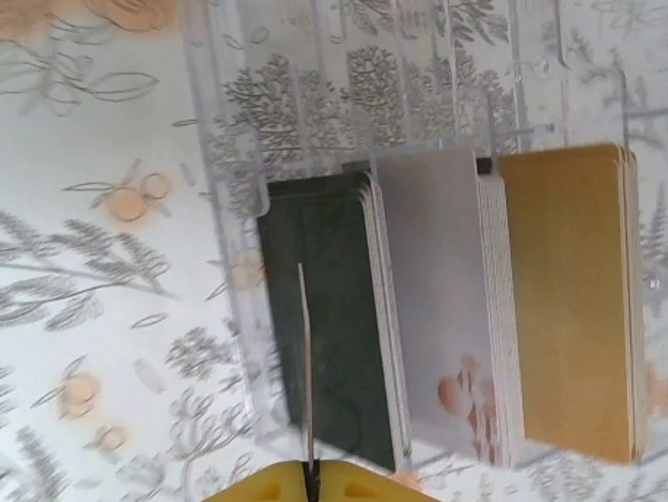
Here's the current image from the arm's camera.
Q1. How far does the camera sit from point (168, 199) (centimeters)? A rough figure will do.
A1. Roughly 19 centimeters.

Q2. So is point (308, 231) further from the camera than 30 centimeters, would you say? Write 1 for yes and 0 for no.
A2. 0

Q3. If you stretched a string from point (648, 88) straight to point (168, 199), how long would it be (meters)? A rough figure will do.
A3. 0.27 meters or so.

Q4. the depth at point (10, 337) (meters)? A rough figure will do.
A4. Roughly 0.16 meters.

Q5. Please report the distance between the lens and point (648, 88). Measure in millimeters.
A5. Looks like 320 millimeters.

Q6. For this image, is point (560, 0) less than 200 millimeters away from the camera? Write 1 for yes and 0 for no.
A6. 0

